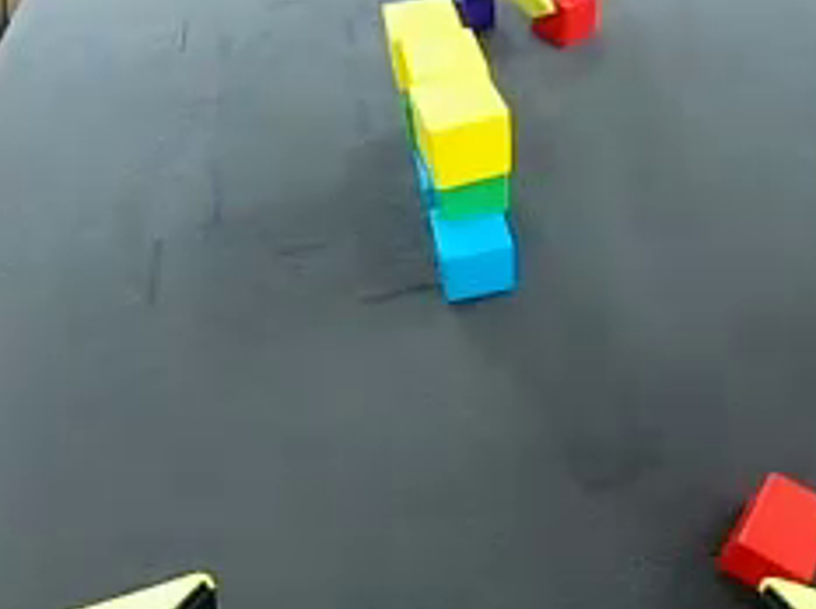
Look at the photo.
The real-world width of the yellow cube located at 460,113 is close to 3.4 cm.
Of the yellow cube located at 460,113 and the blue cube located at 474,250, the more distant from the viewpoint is the blue cube.
